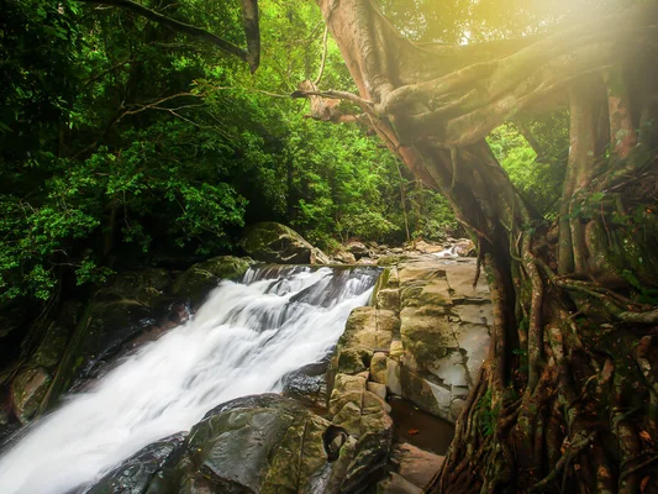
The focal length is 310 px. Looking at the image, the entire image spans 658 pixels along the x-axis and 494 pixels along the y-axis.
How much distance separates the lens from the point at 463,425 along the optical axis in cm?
282

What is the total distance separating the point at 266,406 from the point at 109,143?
26.5 ft

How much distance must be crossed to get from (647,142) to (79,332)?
1039cm

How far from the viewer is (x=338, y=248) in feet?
46.8

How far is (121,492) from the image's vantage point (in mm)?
3777

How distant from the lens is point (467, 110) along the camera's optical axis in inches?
123

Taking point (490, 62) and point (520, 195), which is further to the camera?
point (520, 195)

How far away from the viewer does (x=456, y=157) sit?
3.55 m

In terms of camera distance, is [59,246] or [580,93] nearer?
[580,93]

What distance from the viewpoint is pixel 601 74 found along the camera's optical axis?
252cm

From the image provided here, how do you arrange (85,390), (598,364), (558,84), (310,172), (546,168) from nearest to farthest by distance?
1. (598,364)
2. (558,84)
3. (546,168)
4. (85,390)
5. (310,172)

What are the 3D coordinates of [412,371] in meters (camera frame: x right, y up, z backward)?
(1.04, -1.53, -3.75)

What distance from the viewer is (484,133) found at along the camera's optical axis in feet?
10.3

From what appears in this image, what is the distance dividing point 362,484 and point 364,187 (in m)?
14.9

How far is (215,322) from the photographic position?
787 cm

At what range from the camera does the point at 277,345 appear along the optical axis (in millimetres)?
6420

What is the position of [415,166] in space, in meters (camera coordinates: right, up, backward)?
(1.23, 1.14, -4.29)

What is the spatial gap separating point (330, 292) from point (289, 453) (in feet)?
14.9

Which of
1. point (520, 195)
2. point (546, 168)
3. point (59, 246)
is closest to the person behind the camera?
point (520, 195)

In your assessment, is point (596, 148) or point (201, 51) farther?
point (201, 51)

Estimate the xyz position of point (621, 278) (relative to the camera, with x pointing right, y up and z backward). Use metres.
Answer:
(2.09, -0.22, -2.10)

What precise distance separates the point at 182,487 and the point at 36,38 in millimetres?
4440

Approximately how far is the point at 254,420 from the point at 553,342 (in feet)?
10.9
